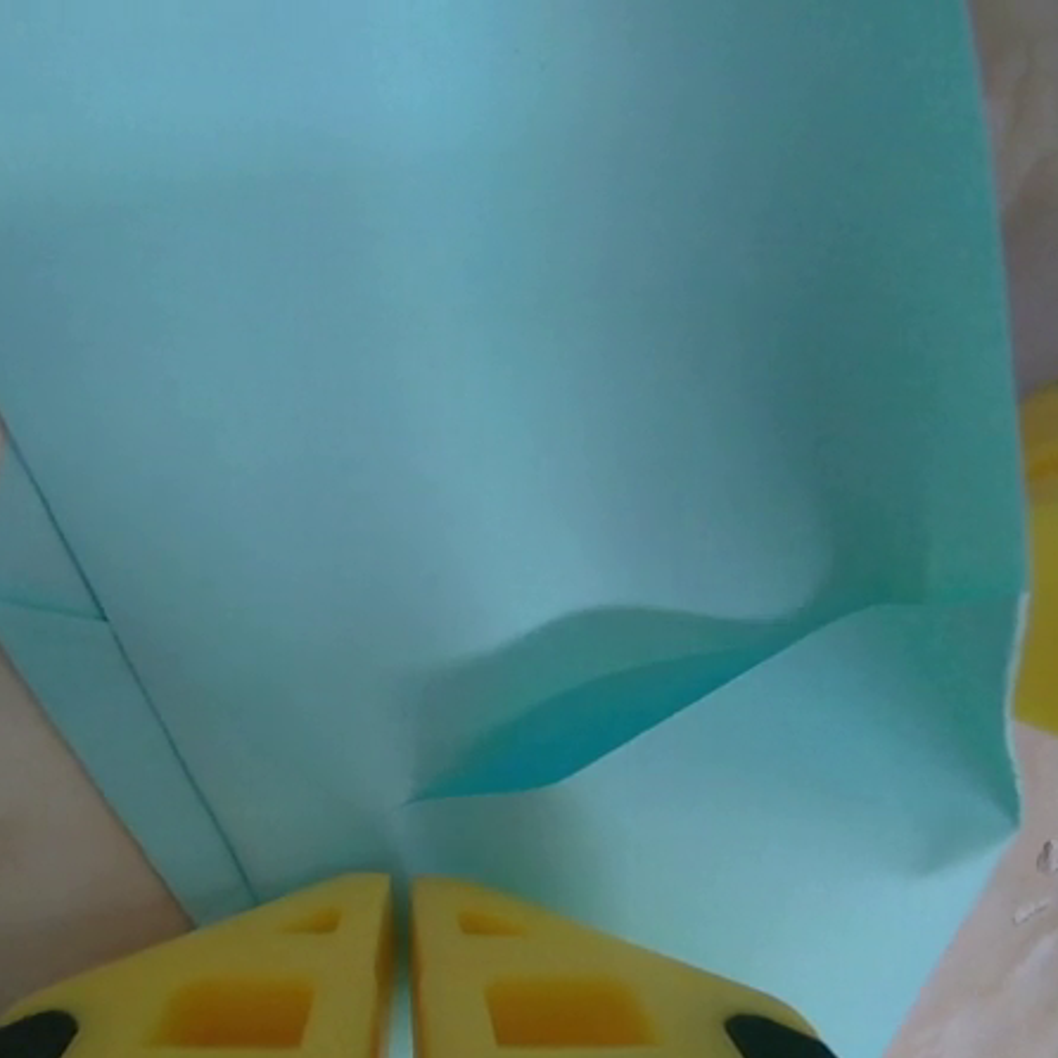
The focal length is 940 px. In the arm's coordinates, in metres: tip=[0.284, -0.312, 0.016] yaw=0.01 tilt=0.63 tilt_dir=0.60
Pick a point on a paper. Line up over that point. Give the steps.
Paper: at (480, 357)
Spot straight below the gripper: (390, 909)
Error right in the picture ≈ 0.009 m
Error up in the picture ≈ 0.055 m
Picture right, in the arm's axes = (cos(yaw), sin(yaw)) = (cos(0.01), sin(0.01)) = (1.000, 0.010)
Picture up, in the arm's axes = (-sin(yaw), cos(yaw)) = (-0.010, 1.000)
Move = error right × picture right + error up × picture up = 0.009 × (1.000, 0.010) + 0.055 × (-0.010, 1.000) = (0.008, 0.055) m
New position = tip + move = (0.284, -0.312) + (0.008, 0.055) = (0.292, -0.257) m
Length of the move = √(0.008² + 0.055²) = 0.056 m
Lined up to begin with (within 0.02 m)? 0.056 ≥ 0.02, so no
